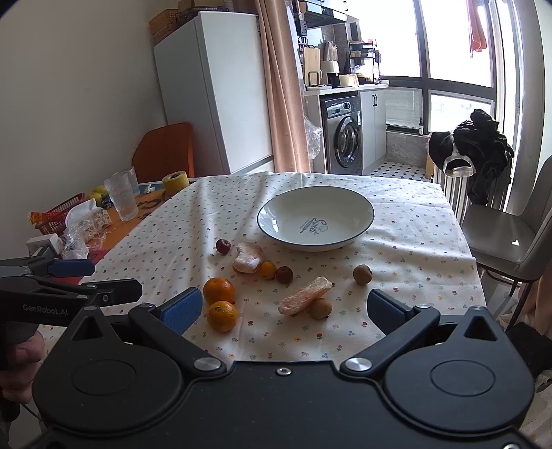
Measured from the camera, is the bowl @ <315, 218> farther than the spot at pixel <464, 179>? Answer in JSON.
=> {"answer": false}
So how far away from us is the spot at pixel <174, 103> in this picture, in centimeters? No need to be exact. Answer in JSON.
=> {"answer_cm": 128}
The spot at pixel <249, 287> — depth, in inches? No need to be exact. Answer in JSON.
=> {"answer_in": 15}
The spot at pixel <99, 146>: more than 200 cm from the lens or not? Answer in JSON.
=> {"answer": false}
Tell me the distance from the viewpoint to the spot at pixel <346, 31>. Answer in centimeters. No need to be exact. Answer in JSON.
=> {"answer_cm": 227}
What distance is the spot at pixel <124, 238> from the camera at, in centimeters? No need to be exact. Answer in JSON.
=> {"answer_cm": 52}
